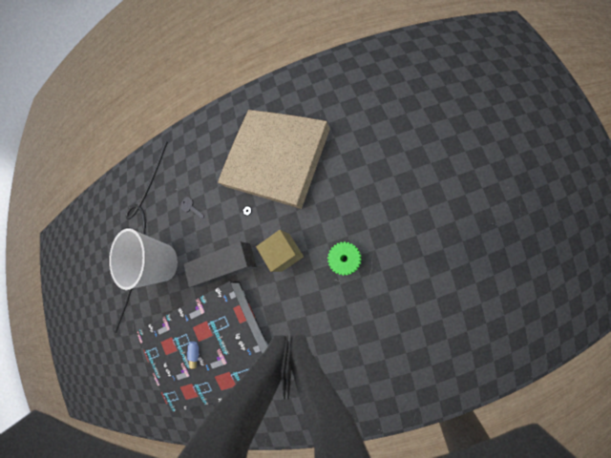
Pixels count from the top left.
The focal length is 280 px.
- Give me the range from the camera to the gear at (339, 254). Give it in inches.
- About 13.1 inches
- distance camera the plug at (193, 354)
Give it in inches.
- About 13.4 inches
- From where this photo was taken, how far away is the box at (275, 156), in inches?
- About 14.7 inches
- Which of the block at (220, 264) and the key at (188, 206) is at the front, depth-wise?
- The block
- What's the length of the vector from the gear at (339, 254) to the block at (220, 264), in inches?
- About 6.4 inches
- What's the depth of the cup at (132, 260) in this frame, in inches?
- About 15.5 inches
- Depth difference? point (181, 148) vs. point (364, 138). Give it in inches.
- About 3.6 inches
